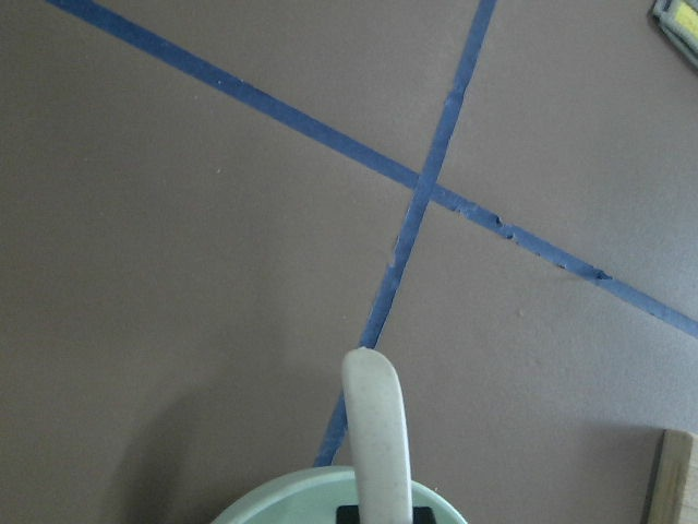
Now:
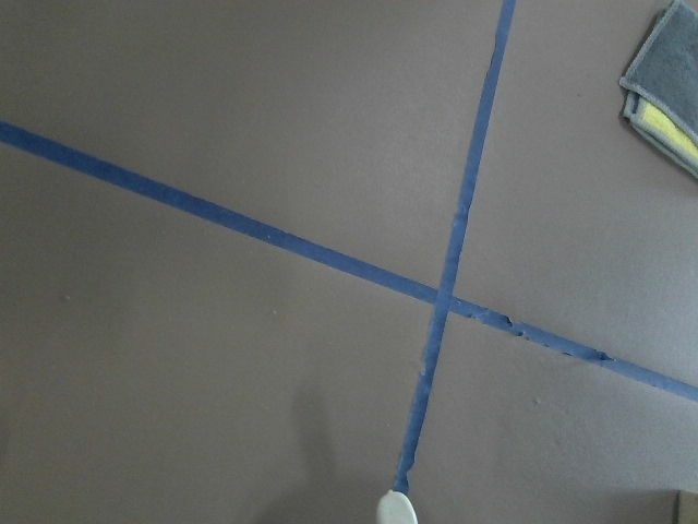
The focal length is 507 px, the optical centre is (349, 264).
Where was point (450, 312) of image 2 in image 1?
[432, 201]
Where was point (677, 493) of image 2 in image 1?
[663, 432]
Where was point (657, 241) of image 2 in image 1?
[674, 158]
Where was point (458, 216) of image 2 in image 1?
[452, 95]
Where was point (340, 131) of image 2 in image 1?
out of view
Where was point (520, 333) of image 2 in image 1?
[510, 236]
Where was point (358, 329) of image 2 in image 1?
[321, 205]
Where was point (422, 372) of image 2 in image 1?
[391, 264]
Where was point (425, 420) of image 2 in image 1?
[390, 318]
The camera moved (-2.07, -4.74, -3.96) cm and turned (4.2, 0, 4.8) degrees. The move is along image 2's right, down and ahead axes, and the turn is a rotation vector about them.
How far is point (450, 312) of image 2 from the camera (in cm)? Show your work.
Match in image 1: (432, 201)
Lens distortion: small
Corrected for the turn = (432, 201) rotated by (-4.2, 0, -4.8) degrees = (427, 232)
Shift in y = 232 − 312 = -80 px
Pixels from centre = 232 − 264 = -32 px
Depth = (focal length × move down − pixels from centre × move ahead) / shift = (507 × (-4.74) − (-32) × (-3.96)) / (-80) = (-2403.18 − 126.72) / (-80) = -2529.9 / (-80) = 31.6 cm
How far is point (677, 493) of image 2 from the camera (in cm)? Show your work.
Match in image 1: (663, 432)
Lens distortion: small
Corrected for the turn = (663, 432) rotated by (-4.2, 0, -4.8) degrees = (686, 446)
Shift in y = 446 − 493 = -47 px
Pixels from centre = 446 − 264 = 182 px
Depth = (focal length × move down − pixels from centre × move ahead) / shift = (507 × (-4.74) − 182 × (-3.96)) / (-47) = (-2403.18 − (-720.72)) / (-47) = -1682.46 / (-47) = 35.8 cm
